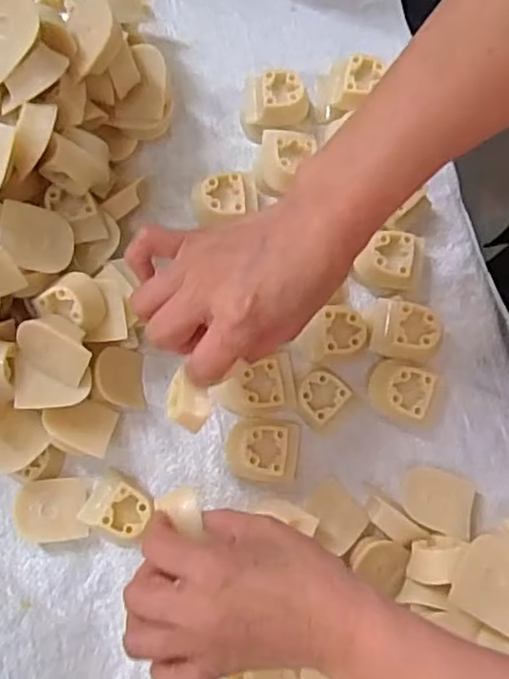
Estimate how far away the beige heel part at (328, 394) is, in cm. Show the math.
Endpoints: (341, 379), (304, 418)
Actual size: about 3.7 cm
Apparent size = sqrt((341 - 304)^2 + (418 - 379)^2) = 54 px
Focal length: about 620 px
Distance = focal length * actual size / apparent size = 620 * 3.7 / 54 = 42.5 cm
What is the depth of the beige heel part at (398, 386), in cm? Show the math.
Endpoints: (368, 379), (433, 401)
Actual size: about 4.6 cm
Apparent size = sqrt((433 - 368)^2 + (401 - 379)^2) = 69 px
Distance = focal length * actual size / apparent size = 620 * 4.6 / 69 = 41.3 cm
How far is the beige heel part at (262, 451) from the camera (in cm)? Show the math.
Endpoints: (225, 451), (298, 451)
Actual size: about 4.9 cm
Apparent size = 298 - 225 = 73 px
Distance = focal length * actual size / apparent size = 620 * 4.9 / 73 = 41.6 cm
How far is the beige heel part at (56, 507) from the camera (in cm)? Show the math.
Endpoints: (13, 505), (84, 504)
Actual size: about 4.7 cm
Apparent size = sqrt((84 - 13)^2 + (505 - 504)^2) = 71 px
Distance = focal length * actual size / apparent size = 620 * 4.7 / 71 = 41.0 cm
